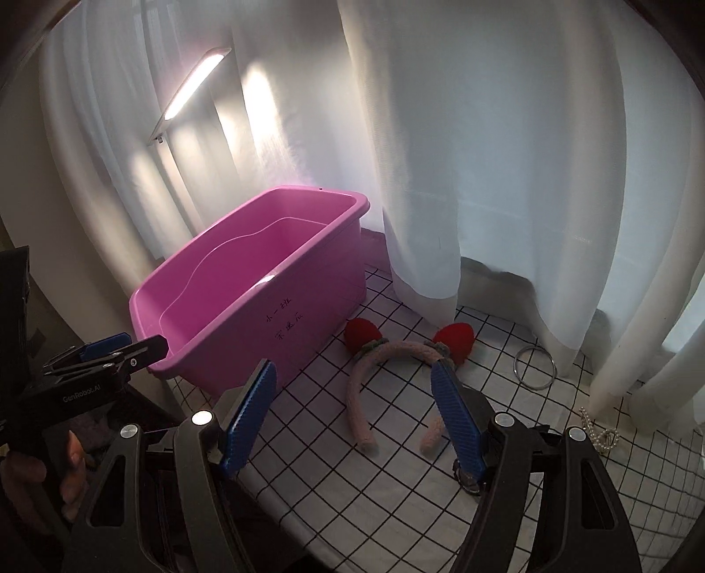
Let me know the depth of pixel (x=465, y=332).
35.9 cm
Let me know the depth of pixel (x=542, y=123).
18.6 cm
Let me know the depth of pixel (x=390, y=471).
28.1 cm
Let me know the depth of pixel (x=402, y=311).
45.7 cm
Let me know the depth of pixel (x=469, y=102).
23.9 cm
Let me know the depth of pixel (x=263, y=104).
35.8 cm
